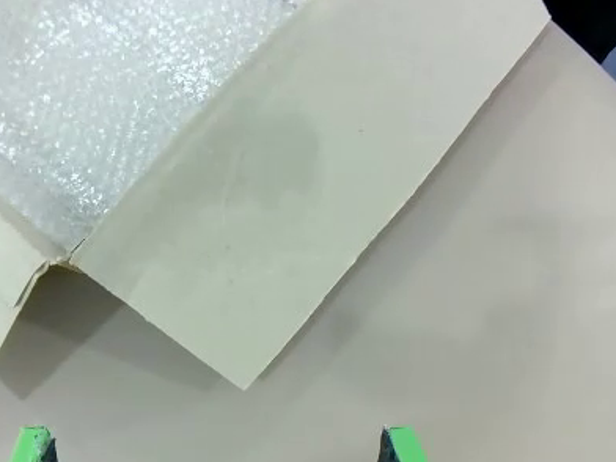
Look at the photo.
From where the picture was taken, the surface at (311, 410) is about 34 centimeters away.
The range from the camera to the surface at (593, 299) is 37 centimeters.
In camera coordinates, the surface at (495, 437) has a depth of 35 centimeters.
